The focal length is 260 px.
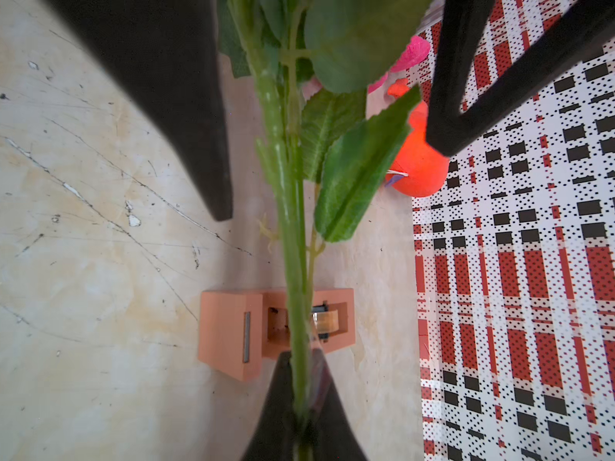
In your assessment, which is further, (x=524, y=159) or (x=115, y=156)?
(x=524, y=159)

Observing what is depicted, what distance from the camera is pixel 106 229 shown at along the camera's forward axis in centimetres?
15.1

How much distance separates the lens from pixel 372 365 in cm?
34.9

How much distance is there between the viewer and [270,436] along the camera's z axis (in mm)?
64

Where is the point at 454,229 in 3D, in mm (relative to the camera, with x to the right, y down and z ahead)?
(280, -2, 504)

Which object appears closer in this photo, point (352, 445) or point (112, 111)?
point (352, 445)

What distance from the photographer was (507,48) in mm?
486

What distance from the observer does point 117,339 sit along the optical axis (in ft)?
0.490

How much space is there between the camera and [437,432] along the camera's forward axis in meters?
0.464

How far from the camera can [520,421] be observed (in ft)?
1.298

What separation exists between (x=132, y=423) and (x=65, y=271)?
9.2 cm

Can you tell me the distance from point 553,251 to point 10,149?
1.948ft

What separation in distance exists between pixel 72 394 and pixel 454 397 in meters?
0.533

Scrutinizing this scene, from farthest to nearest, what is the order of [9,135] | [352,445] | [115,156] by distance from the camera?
[115,156] > [9,135] > [352,445]

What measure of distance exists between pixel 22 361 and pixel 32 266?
4.3 centimetres

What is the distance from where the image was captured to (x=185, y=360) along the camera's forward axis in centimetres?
17.6

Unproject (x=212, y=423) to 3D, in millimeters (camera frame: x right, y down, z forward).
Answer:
(-69, 129, 185)

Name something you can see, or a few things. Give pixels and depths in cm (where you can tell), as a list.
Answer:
- leaves [349, 175]
- thin metal cutter [247, 337]: 15.2 cm
